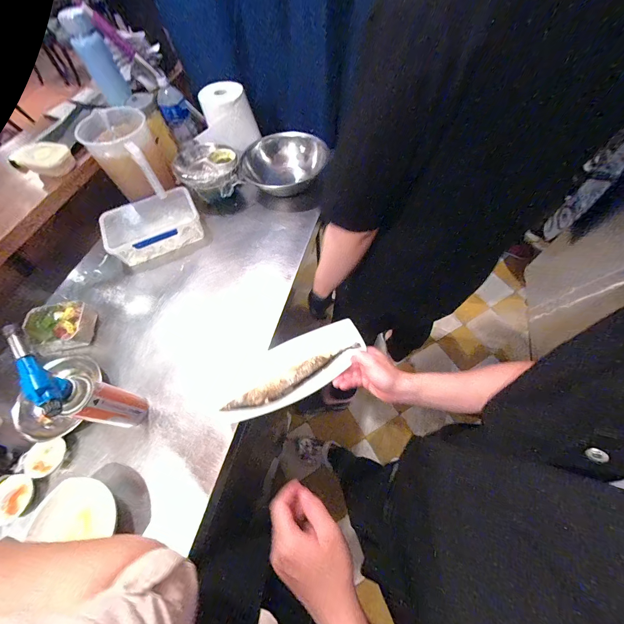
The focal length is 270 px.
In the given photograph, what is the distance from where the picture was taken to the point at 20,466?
0.505m

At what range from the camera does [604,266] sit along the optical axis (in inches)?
52.83

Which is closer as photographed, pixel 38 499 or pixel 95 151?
pixel 38 499

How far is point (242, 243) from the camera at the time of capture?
30.69 inches

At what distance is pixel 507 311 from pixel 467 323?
23.5cm

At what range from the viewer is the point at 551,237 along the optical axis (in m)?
1.165

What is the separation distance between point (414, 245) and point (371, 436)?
36.15 inches

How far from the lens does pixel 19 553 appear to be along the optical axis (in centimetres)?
27.8

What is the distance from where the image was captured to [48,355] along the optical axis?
2.086ft

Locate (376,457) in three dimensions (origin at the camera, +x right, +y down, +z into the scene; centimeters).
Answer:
(27.7, 63.1, 118.7)

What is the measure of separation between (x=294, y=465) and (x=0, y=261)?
3.676 ft

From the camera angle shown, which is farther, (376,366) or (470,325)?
(470,325)

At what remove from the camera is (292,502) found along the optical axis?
0.317 m

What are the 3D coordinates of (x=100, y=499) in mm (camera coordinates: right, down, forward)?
(-361, 319, 467)

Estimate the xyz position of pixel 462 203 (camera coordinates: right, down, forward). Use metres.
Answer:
(0.293, -0.210, 0.532)

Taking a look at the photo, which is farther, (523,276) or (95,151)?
(523,276)

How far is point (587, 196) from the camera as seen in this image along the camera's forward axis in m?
0.950

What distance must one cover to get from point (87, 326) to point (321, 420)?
3.123 ft

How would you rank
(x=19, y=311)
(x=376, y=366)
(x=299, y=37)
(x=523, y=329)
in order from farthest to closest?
(x=523, y=329) → (x=19, y=311) → (x=299, y=37) → (x=376, y=366)

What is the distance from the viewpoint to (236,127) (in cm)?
82.7

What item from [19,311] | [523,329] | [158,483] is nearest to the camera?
[158,483]

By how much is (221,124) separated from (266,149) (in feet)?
0.498

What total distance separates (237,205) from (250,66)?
391 mm
